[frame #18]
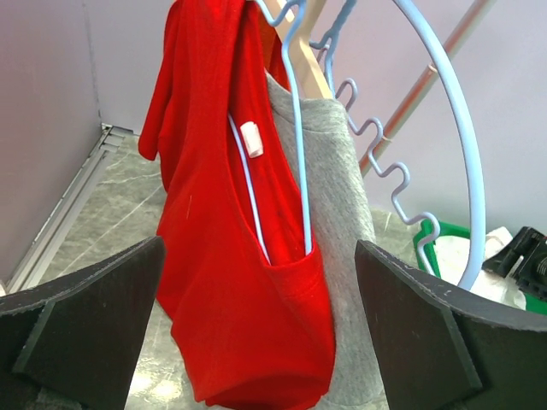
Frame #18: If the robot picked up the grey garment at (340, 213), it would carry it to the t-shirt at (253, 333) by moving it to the left in the frame.
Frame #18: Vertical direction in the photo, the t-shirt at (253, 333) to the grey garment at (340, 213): up.
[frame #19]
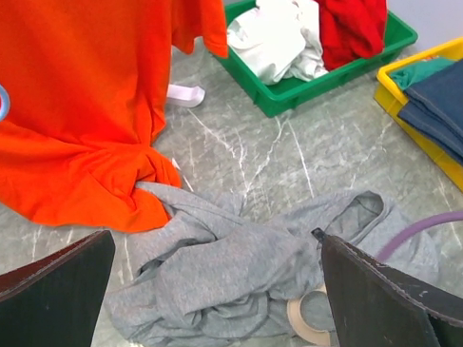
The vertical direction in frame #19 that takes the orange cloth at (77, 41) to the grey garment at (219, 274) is down.
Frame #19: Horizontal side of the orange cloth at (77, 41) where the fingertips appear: right
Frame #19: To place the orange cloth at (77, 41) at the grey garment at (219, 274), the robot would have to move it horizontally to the right in the image.
